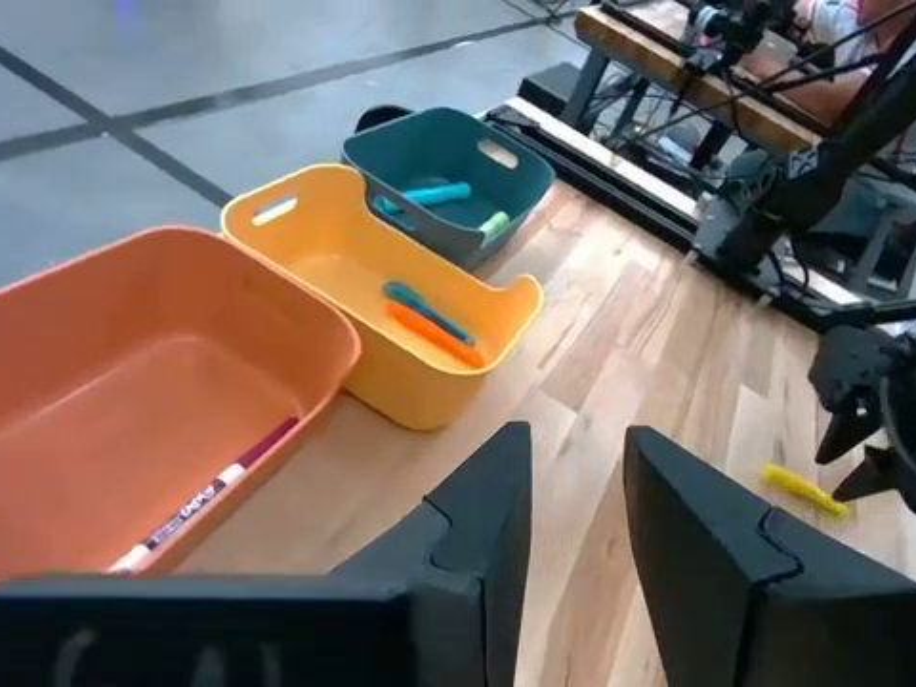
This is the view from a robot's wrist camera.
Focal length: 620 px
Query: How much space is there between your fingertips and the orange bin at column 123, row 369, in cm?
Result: Estimated at 36.3cm.
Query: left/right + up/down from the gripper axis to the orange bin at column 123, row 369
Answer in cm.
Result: It's 25.7cm to the left and 8.1cm down in the gripper's frame.
